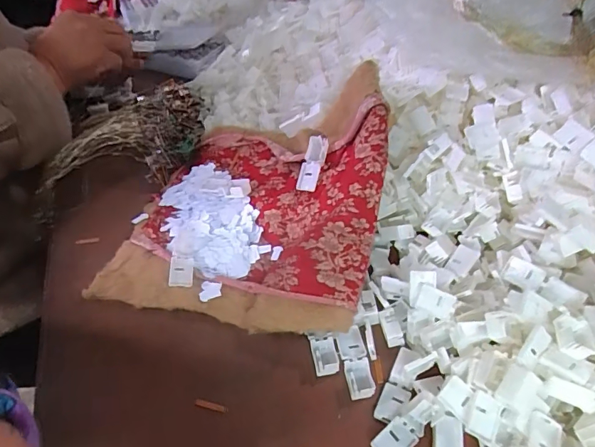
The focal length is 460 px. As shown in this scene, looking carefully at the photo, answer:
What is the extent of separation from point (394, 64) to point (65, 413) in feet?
1.38

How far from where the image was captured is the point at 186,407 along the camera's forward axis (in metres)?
0.32

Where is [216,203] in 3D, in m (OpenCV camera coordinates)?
(-0.080, -0.020, 0.452)

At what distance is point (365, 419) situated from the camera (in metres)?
0.31

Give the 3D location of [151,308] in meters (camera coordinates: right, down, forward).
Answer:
(-0.122, 0.071, 0.382)

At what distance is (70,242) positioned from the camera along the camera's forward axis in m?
0.45

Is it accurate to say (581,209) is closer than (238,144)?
Yes

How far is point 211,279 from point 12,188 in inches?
12.68

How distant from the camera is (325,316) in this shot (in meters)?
0.34

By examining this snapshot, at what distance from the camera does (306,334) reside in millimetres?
356

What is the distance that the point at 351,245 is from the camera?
37.0cm

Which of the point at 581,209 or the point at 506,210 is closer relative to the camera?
the point at 581,209

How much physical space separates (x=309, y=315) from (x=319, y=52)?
1.141ft

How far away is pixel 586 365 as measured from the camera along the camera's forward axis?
0.921 ft

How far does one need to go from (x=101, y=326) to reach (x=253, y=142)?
23.1cm

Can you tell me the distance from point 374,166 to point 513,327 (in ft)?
0.52

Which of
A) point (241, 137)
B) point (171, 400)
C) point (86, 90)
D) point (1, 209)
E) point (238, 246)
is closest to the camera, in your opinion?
point (171, 400)

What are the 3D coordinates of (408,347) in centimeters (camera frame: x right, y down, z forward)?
(8.3, 9.4, 34.3)

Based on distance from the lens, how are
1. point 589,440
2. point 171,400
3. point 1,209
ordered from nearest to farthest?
point 589,440 < point 171,400 < point 1,209

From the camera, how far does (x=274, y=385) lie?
333 mm

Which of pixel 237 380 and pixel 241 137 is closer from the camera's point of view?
pixel 237 380

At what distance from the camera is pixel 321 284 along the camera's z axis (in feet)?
1.16

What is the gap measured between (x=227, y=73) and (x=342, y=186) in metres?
0.33
